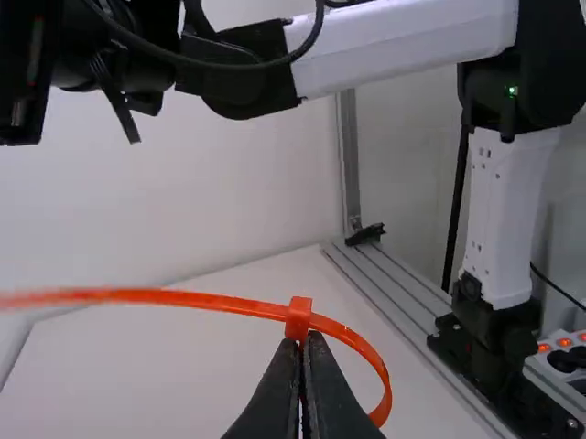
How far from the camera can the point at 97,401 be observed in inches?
22.46

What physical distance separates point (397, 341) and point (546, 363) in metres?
0.22

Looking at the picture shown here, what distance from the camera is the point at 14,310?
2.449ft

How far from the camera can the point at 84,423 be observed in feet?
1.75

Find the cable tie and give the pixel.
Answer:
(298, 316)

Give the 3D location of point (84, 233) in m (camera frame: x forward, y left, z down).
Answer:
(0.766, 0.467, 0.023)

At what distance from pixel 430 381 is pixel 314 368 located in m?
0.54

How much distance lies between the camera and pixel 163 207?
2.632ft

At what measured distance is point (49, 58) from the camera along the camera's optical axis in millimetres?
166

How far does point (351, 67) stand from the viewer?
259mm

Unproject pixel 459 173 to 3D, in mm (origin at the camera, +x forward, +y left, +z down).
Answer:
(774, -344, -108)

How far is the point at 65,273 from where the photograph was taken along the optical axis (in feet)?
2.58

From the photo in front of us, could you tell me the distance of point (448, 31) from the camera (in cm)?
26.5

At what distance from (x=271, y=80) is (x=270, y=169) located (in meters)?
0.62

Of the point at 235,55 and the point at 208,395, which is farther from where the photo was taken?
the point at 208,395

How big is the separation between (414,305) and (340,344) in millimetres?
156

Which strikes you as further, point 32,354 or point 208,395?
point 32,354

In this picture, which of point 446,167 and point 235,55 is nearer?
point 235,55
